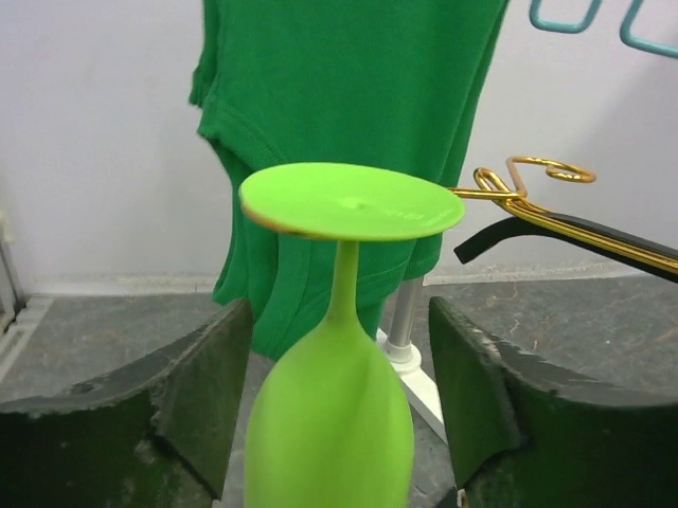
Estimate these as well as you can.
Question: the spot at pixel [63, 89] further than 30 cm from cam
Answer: Yes.

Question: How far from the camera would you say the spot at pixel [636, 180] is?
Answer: Approx. 67.4 cm.

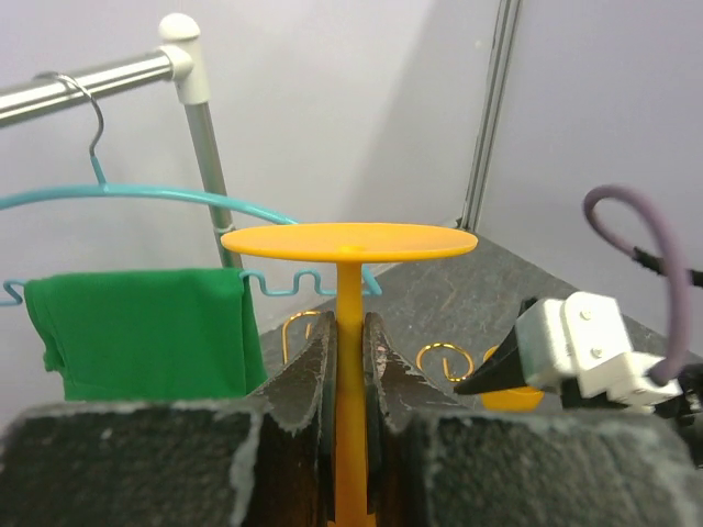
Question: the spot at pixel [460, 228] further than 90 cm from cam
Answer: Yes.

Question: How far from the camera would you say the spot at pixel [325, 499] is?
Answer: Approx. 8.4 cm.

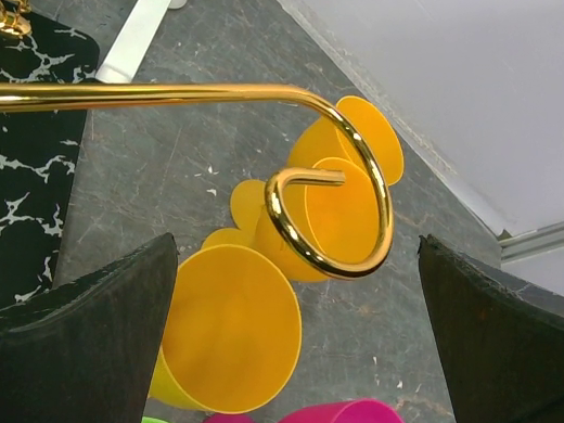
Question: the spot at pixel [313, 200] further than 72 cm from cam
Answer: No.

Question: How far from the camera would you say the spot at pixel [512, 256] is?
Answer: Approx. 79.9 cm.

